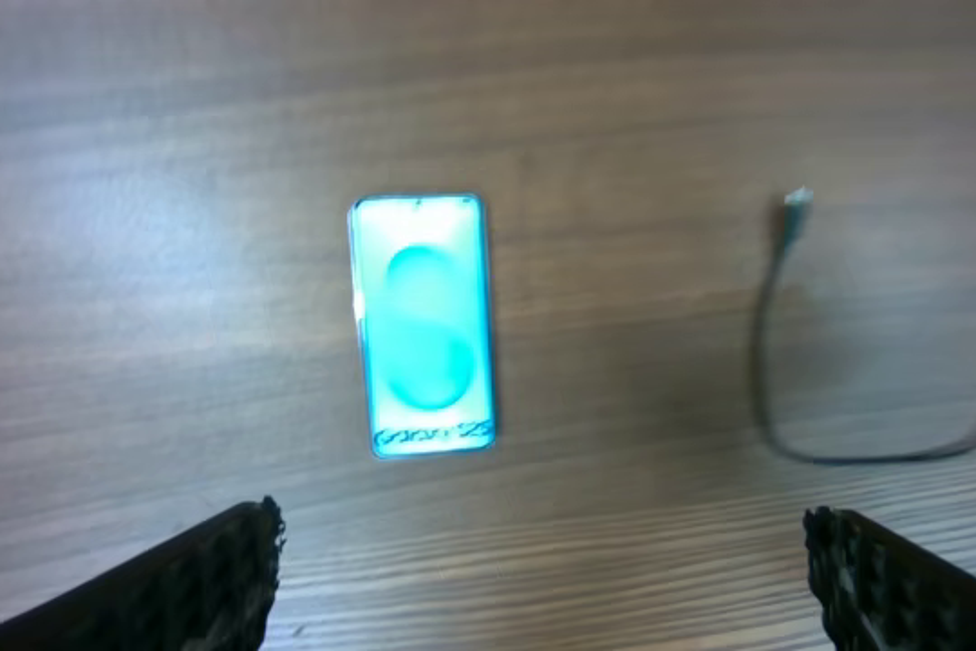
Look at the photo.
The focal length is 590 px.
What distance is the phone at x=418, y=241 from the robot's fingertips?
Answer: Distance is 25.2 cm.
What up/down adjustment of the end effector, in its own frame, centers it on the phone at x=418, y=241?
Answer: It's 2.7 cm down in the gripper's frame.
